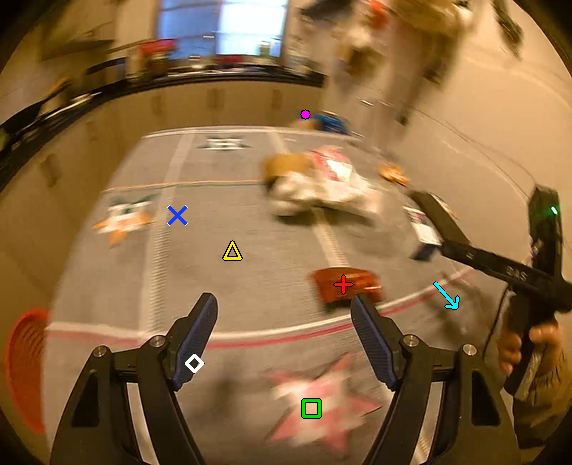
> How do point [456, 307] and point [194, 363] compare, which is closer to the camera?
point [194, 363]
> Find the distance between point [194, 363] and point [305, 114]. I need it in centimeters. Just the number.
117.9
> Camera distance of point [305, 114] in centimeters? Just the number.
102.0
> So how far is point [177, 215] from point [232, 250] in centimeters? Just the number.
9.7
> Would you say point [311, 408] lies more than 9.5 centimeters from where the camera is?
Yes
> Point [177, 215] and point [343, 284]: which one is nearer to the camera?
point [343, 284]
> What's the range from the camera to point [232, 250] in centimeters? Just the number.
24.3
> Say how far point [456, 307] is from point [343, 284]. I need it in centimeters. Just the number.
19.0
